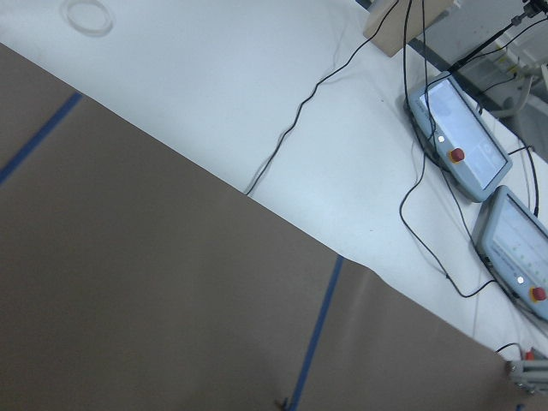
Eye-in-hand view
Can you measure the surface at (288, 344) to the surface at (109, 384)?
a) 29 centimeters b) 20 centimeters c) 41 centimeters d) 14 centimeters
b) 20 centimeters
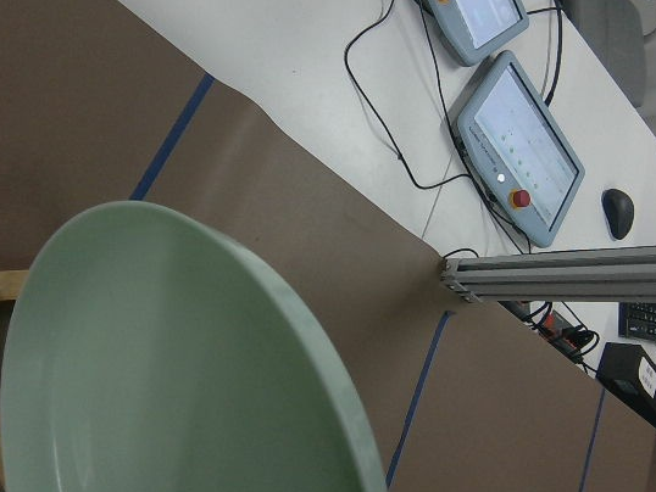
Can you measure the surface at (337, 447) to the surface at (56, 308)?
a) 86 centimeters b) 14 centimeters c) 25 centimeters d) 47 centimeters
b) 14 centimeters
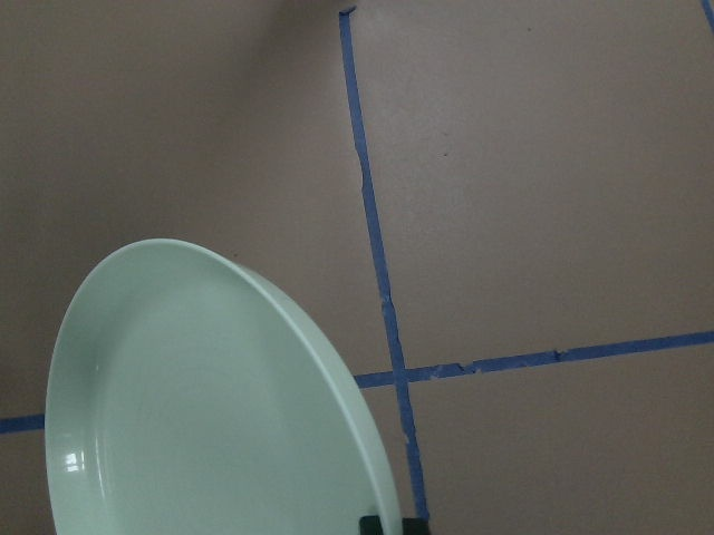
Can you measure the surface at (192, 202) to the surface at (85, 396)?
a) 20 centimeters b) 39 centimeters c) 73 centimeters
a) 20 centimeters
